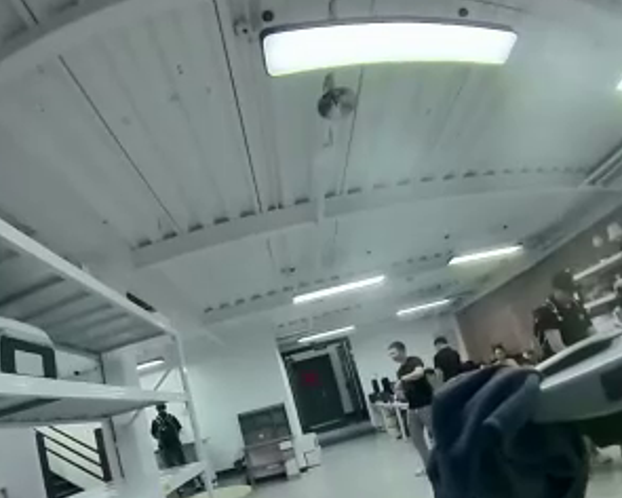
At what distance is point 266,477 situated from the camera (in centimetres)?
407.6

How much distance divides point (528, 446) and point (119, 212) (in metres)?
2.652

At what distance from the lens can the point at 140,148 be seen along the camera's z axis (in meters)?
1.887

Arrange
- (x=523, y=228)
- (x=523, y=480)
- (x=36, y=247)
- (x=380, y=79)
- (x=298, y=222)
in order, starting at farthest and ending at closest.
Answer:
(x=523, y=228), (x=298, y=222), (x=380, y=79), (x=36, y=247), (x=523, y=480)

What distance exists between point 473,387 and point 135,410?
2037 mm

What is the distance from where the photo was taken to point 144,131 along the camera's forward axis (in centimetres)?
180.3

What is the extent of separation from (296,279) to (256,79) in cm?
289.5

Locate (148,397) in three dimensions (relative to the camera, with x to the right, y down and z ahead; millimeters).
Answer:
(-724, 614, 1182)

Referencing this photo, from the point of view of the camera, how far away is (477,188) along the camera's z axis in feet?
10.155

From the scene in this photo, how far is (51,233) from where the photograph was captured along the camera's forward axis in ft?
5.735

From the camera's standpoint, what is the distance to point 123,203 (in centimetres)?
219.7

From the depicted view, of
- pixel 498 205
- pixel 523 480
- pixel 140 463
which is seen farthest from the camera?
pixel 498 205

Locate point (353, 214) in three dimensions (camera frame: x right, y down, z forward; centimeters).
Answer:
(36.9, -31.2, 292.3)

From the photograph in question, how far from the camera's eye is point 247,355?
505.5 centimetres

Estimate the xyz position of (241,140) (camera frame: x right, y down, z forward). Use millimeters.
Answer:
(-435, -715, 2119)

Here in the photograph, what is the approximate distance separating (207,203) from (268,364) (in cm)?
336.3

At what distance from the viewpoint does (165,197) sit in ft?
7.616

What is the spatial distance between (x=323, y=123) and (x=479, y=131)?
1.550 metres

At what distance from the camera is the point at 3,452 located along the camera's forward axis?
210.4 centimetres

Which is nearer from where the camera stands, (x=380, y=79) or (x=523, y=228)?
(x=380, y=79)

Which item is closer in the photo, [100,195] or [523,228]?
[100,195]

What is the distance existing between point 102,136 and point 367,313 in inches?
172.12
